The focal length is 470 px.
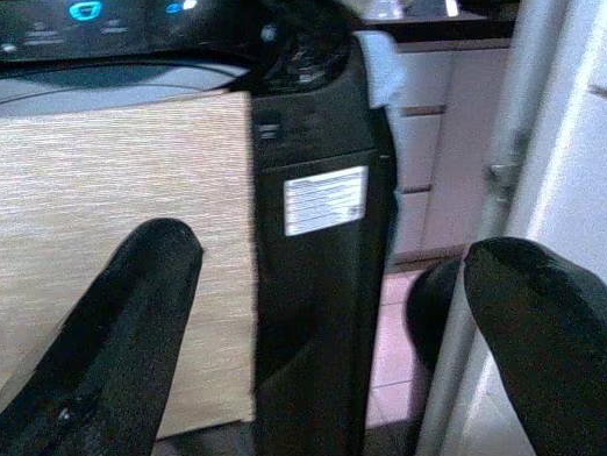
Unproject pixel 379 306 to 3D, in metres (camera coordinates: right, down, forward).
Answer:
(0.066, 0.068, 0.410)

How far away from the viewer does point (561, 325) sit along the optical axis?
7.2 centimetres

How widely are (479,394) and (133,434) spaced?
405 mm

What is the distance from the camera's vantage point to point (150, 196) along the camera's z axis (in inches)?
11.20

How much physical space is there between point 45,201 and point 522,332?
26.9 cm

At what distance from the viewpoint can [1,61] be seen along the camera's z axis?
533 mm

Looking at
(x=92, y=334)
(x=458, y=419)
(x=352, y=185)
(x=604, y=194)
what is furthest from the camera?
(x=458, y=419)

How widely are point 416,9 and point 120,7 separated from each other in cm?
68.5

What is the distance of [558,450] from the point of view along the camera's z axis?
0.074 meters

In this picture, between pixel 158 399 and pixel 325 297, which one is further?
pixel 325 297

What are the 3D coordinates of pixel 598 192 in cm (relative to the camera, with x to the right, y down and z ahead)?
(16.9, -2.0, 27.0)

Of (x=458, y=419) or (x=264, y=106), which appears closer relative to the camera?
(x=264, y=106)

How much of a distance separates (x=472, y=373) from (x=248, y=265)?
0.225m

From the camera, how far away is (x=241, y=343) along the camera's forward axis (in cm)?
35.5

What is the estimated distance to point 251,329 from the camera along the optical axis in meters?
0.353

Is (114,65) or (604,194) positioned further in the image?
(114,65)

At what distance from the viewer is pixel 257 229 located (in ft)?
1.043

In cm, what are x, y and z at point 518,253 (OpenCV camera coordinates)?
(4.1, 0.5, 9.0)

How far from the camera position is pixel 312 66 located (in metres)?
0.354

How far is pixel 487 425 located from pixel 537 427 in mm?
384

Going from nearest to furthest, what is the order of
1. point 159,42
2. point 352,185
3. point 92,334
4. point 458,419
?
point 92,334, point 352,185, point 458,419, point 159,42

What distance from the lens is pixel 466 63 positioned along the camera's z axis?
3.084ft

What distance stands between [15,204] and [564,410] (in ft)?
0.940
